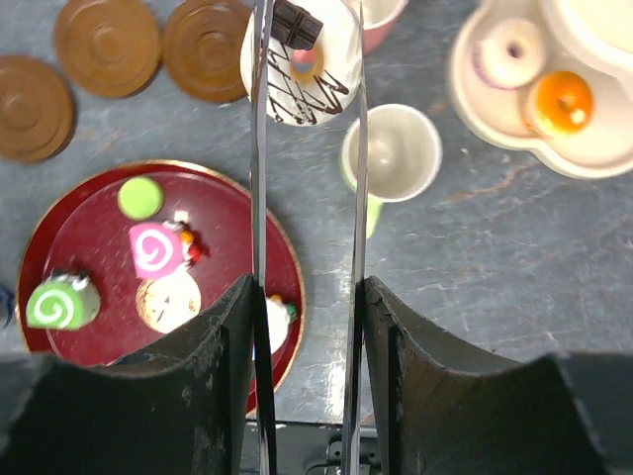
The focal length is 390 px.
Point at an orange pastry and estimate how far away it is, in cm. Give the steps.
Position in the image: (559, 109)
Edges: (527, 103), (592, 103)
Apparent size = 592 − 527 = 65 px
Physical size ≈ 6.5 cm
Distance = focal length × physical size / apparent size = 390 × 6.5 / 65 = 39.0 cm
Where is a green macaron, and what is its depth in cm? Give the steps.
Position in the image: (141, 198)
Edges: (118, 198), (163, 198)
Apparent size = 163 − 118 = 45 px
Physical size ≈ 4.8 cm
Distance = focal length × physical size / apparent size = 390 × 4.8 / 45 = 41.6 cm
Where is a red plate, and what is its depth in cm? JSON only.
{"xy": [82, 232], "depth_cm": 41.9}
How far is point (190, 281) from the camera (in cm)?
42.7
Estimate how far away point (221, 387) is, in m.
0.088
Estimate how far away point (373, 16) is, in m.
0.314
